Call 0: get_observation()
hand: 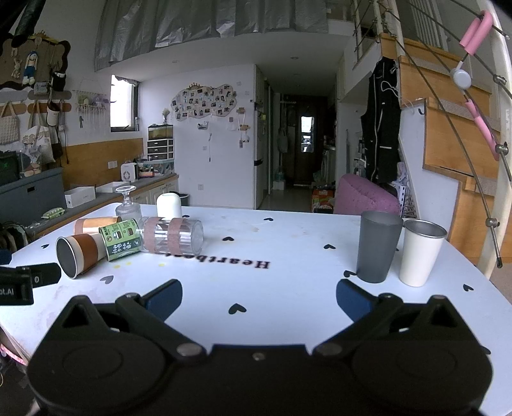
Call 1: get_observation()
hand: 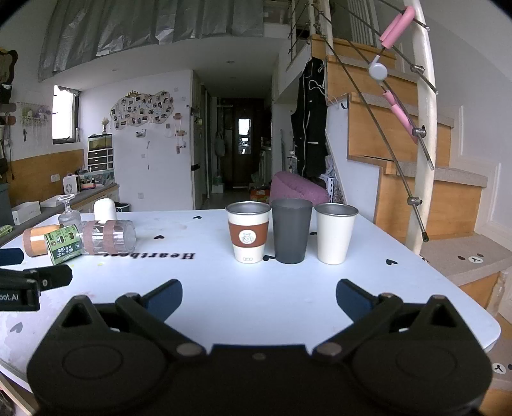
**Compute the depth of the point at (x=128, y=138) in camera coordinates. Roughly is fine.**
About 259 centimeters

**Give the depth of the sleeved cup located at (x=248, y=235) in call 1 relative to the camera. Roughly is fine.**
About 41 centimeters

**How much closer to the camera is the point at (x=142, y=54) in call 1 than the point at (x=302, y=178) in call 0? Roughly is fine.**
294 centimeters

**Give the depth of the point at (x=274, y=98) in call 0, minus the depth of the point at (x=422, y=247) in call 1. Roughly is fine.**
336 centimeters

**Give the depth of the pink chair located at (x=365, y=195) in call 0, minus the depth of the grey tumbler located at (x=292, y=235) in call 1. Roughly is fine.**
58 centimeters

